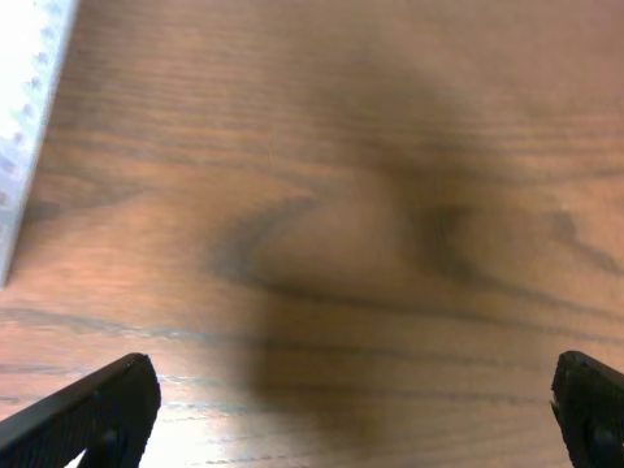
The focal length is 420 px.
Of the two, the point at [142, 441] and the point at [514, 442], which is closest to the camera? It looks like the point at [142, 441] is nearer.
The point at [378, 209] is how far from the point at [42, 222]? That's roughly 15.1 cm.
From where this photo was taken, how far away is the point at [42, 222]? About 19.2 cm.
I'd like the distance from the camera to the point at [157, 182]. The point at [157, 182] sits about 20.1 cm away.
Could you estimate how far the point at [378, 209] is from the camera? Looks like 20.6 cm.
Where along the depth axis is the point at [546, 264], counting from the camera? About 20.5 cm.
